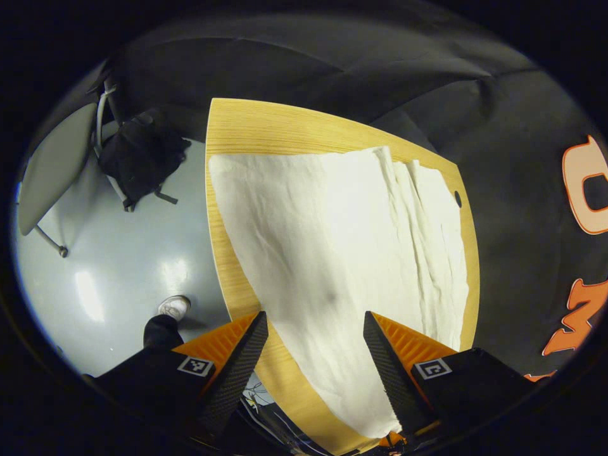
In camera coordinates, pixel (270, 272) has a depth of 18.1 centimeters.
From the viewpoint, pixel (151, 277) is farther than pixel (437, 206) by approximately 36.9 centimeters.
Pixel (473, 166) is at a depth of 45.4 centimeters.
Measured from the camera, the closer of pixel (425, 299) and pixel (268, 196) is pixel (268, 196).
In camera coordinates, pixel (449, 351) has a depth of 6.9 centimeters.
